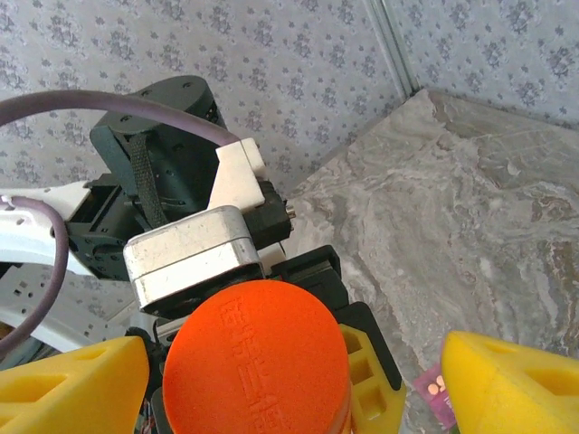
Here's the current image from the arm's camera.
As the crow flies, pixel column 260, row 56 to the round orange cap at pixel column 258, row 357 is 0.73 m.
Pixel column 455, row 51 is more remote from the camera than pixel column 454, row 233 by 0.14 m.
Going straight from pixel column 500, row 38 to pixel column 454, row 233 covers 0.32 m.
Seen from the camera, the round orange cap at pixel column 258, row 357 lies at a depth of 0.09 m.
